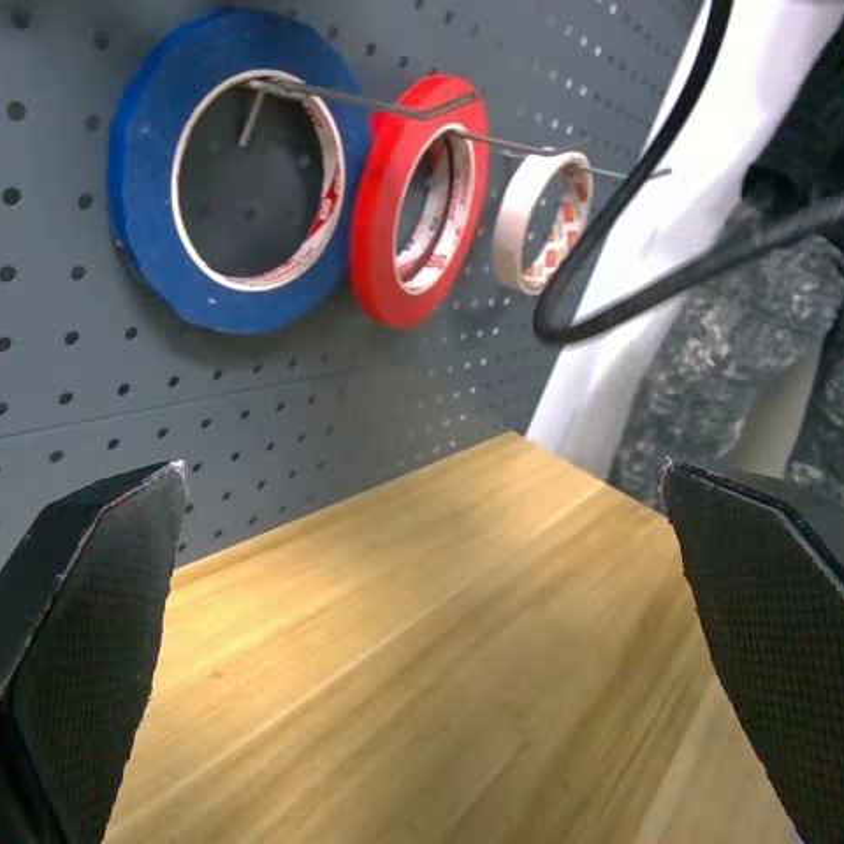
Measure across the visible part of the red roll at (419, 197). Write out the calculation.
Physical span ≈ 10.0 cm
Endpoints: (388, 326), (439, 116)
Span in the image = √((439 - 388)² + (326 - 116)²) = 216 px
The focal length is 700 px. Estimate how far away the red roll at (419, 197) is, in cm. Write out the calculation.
Distance = focal length · physical span / span in the image = 700 · 10.0 / 216 = 32.4 cm
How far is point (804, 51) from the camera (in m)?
0.841
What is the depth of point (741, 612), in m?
0.083
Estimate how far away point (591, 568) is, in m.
0.475
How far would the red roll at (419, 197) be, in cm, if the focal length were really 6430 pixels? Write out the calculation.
Distance = focal length · physical span / span in the image = 6430 · 10.0 / 216 = 297.7 cm
